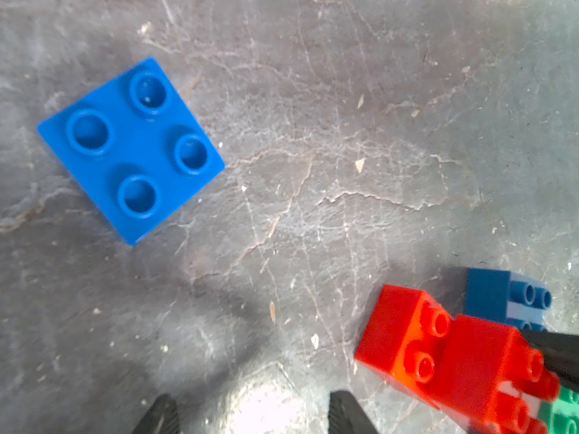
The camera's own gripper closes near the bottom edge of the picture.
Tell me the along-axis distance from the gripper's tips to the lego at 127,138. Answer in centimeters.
1.7 centimeters

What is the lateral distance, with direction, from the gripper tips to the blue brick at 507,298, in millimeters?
117 millimeters to the right

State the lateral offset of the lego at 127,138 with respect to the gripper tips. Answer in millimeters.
29 millimeters to the left

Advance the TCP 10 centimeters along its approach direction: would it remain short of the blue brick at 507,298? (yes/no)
No

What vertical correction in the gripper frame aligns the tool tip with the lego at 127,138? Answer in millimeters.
69 millimeters up

